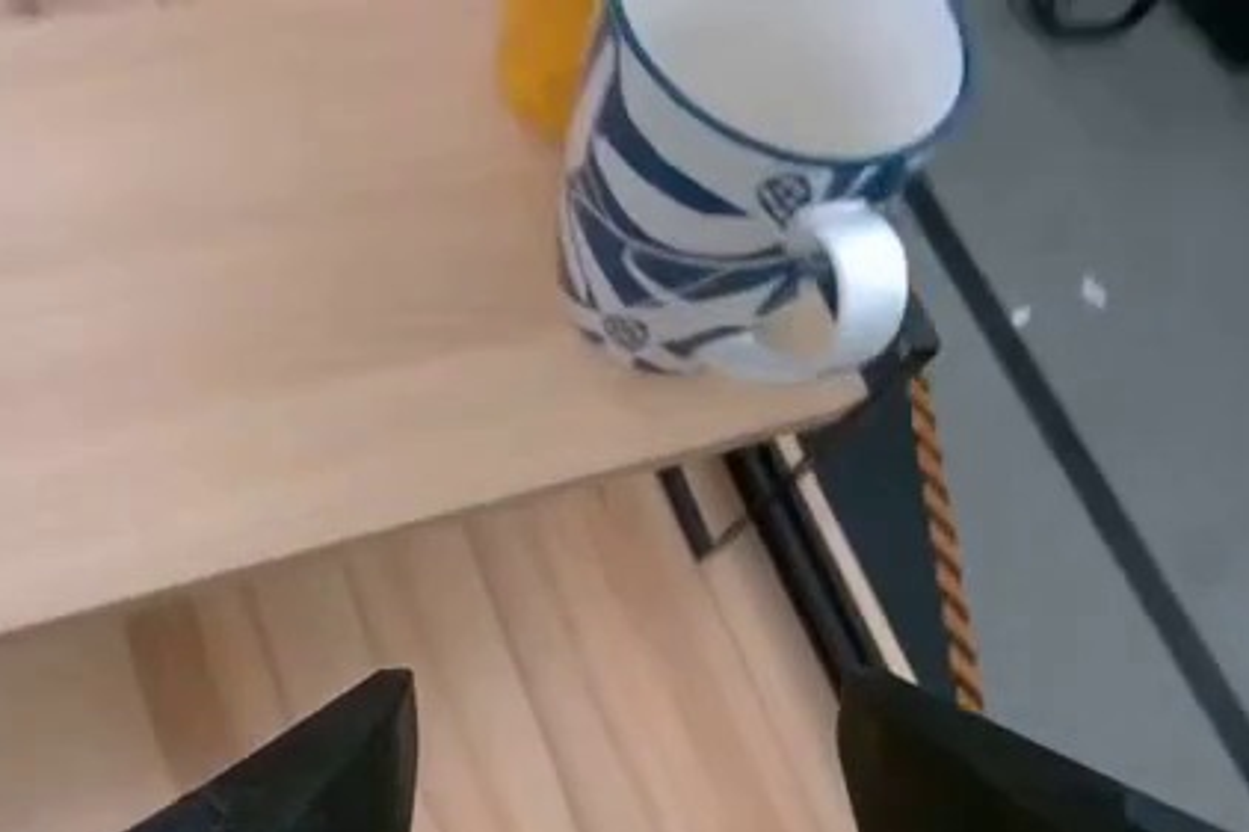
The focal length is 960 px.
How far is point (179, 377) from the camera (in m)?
0.27
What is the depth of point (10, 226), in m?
0.28
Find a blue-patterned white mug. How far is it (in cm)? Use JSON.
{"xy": [750, 164], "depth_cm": 20.2}
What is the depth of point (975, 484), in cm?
147.6
